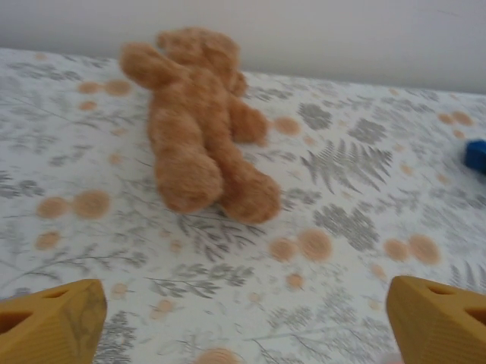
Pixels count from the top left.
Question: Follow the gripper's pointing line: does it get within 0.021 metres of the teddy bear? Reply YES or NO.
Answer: NO.

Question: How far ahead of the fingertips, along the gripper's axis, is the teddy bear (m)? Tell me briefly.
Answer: 0.242 metres.

